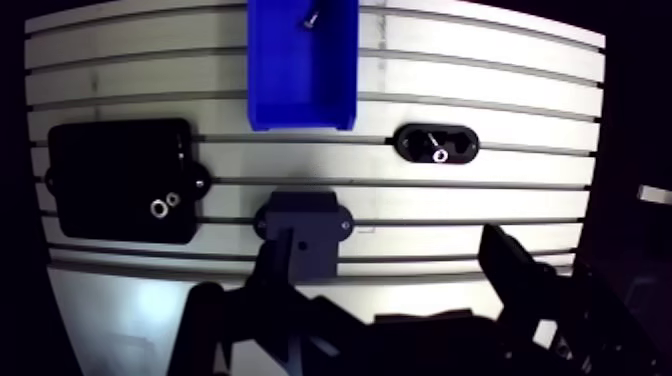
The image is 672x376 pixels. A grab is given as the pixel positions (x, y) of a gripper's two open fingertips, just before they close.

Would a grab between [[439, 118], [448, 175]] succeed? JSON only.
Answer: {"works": true}

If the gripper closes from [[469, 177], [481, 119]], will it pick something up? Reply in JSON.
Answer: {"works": false, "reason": "slips"}

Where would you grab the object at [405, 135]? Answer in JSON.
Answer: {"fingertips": [[439, 176], [448, 115]]}

